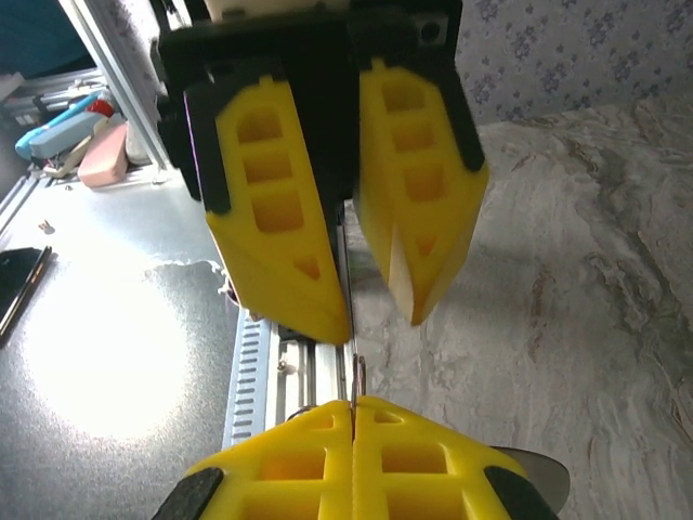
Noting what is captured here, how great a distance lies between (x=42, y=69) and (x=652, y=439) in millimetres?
1427

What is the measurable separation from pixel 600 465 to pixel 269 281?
0.355m

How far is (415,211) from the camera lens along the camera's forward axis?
0.317ft

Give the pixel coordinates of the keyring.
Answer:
[357,379]

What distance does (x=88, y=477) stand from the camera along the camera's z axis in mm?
382

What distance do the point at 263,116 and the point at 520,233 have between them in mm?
460

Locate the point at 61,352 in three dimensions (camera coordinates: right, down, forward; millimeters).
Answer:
(-332, 107, 485)

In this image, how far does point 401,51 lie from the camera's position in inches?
4.48

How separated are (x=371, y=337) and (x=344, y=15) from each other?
0.353 m

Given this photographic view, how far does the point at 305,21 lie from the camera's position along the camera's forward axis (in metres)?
0.117

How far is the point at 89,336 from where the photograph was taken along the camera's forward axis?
0.496 meters

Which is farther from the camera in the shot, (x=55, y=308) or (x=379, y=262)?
(x=55, y=308)

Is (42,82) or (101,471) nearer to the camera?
(101,471)

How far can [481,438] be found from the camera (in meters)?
0.355

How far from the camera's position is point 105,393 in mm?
439

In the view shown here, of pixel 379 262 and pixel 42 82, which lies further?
pixel 42 82

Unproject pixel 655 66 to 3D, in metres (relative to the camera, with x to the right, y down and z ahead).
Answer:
(0.503, -0.317, 0.685)

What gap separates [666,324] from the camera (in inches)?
15.72
